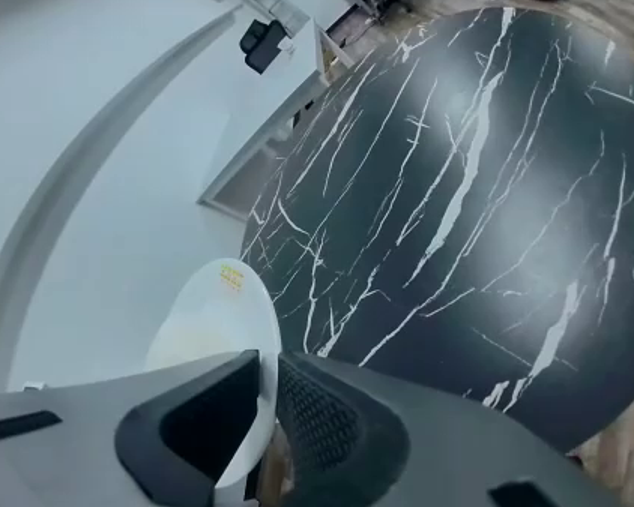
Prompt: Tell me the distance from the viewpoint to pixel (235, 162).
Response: Roughly 94.5 centimeters.

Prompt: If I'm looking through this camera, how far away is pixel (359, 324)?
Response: Estimated at 27.0 centimeters.

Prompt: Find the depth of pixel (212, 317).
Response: It's roughly 14.7 centimeters from the lens.

